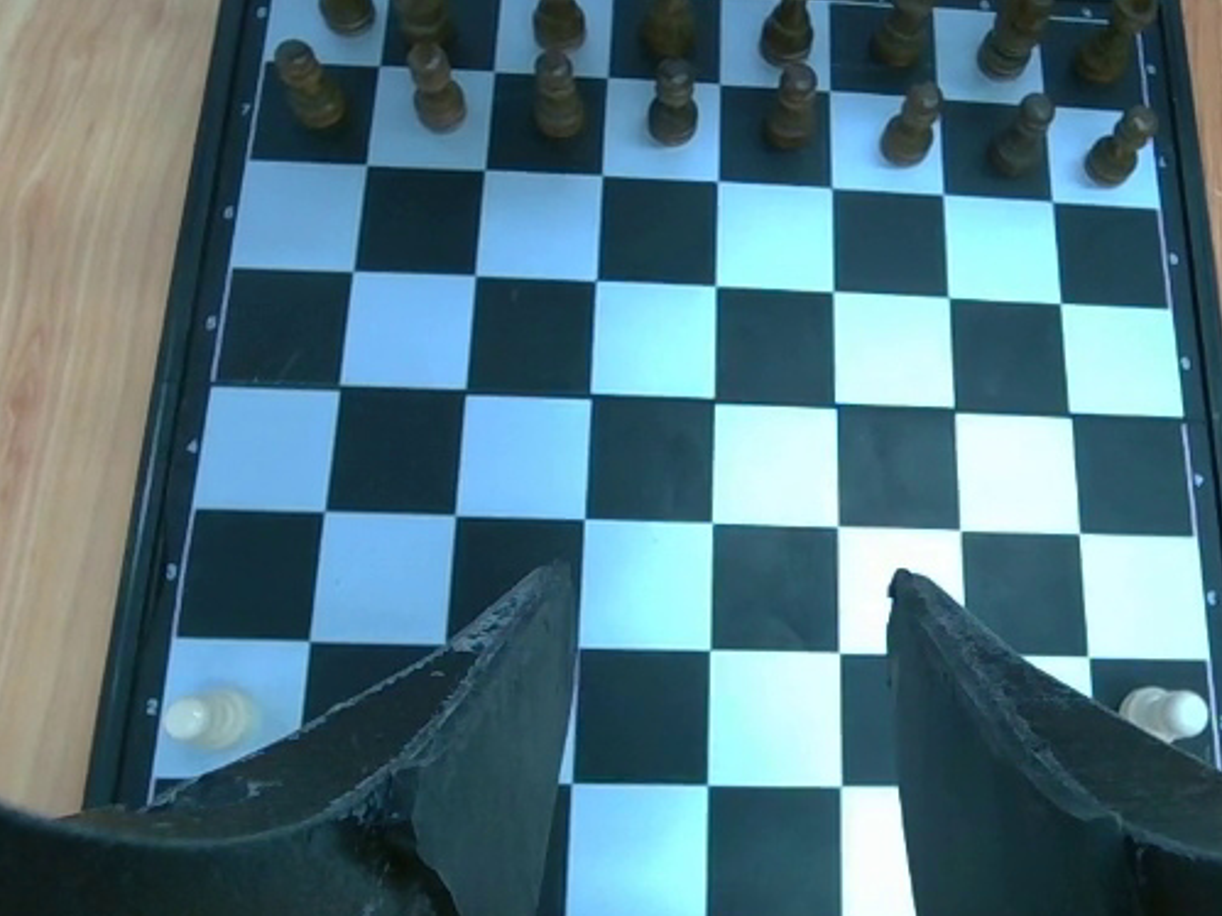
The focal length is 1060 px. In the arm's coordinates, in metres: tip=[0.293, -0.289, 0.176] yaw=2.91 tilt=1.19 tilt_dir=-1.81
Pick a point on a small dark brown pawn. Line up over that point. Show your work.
Small dark brown pawn: pixel (314, 94)
Where the gripper would land: (715, 692)
Gap right in the image ≈ -0.122 m
Gap up in the image ≈ 0.170 m
Image right, in the arm's axes = (cos(yaw), sin(yaw)) = (cos(2.91), sin(2.91)) = (-0.973, 0.230)
Image up, in the arm's axes = (-sin(yaw), cos(yaw)) = (-0.230, -0.973)
Move = gap right × image right + gap up × image up = -0.122 × (-0.973, 0.230) + 0.170 × (-0.230, -0.973) = (0.080, -0.193) m
Goal = tip + move = (0.293, -0.289) + (0.080, -0.193) = (0.373, -0.482) m
Length of the move = √(0.080² + (-0.193)²) = 0.209 m
Lined up before moving (within 0.02 m)? 0.209 ≥ 0.02, so no
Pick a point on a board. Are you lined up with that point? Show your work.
Board: pixel (733, 373)
Where the gripper would land: (715, 692)
Gap right in the image ≈ 0.003 m
Gap up in the image ≈ 0.091 m
Image right, in the arm's axes = (cos(yaw), sin(yaw)) = (cos(2.91), sin(2.91)) = (-0.973, 0.230)
Image up, in the arm's axes = (-sin(yaw), cos(yaw)) = (-0.230, -0.973)
Move = gap right × image right + gap up × image up = 0.003 × (-0.973, 0.230) + 0.091 × (-0.230, -0.973) = (-0.024, -0.088) m
Goal = tip + move = (0.293, -0.289) + (-0.024, -0.088) = (0.269, -0.377) m
Length of the move = √((-0.024)² + (-0.088)²) = 0.091 m
Lined up (within 0.02 m)? 0.091 ≥ 0.02, so no
